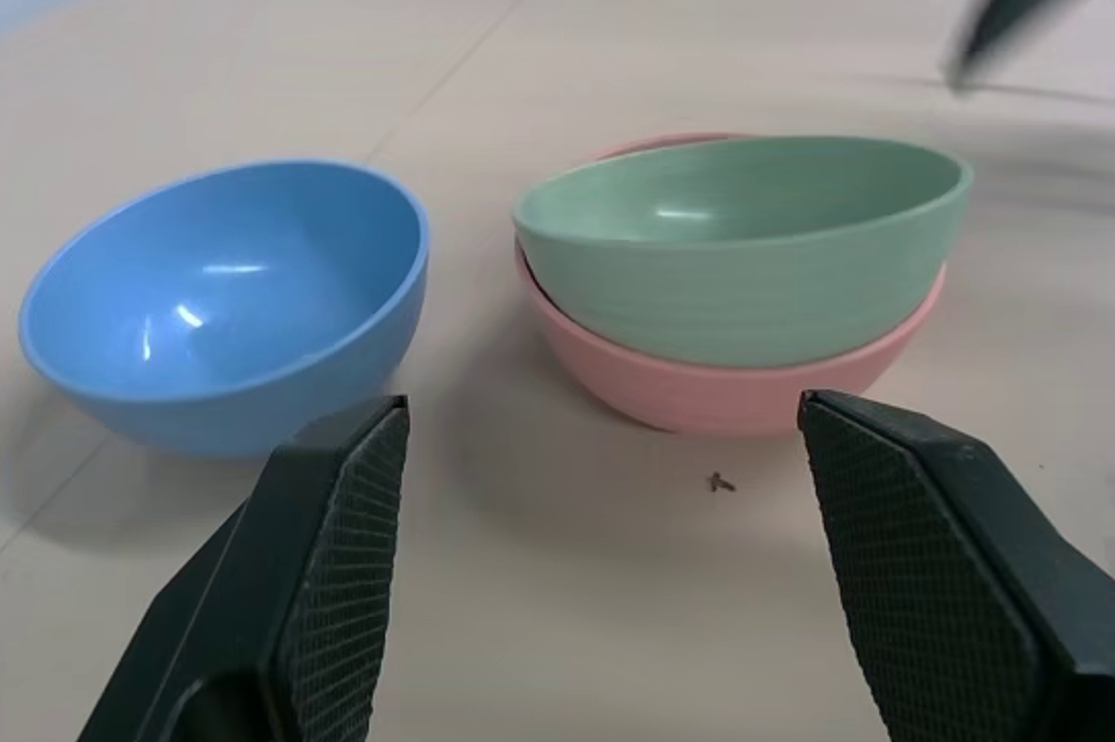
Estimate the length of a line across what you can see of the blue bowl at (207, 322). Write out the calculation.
Real span ≈ 12.3 cm
Edges: (71, 395), (422, 209)
Span in the image = √((422 − 71)² + (395 − 209)²) = 397 px
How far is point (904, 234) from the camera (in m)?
0.207
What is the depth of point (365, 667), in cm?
7.8
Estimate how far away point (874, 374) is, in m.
0.235
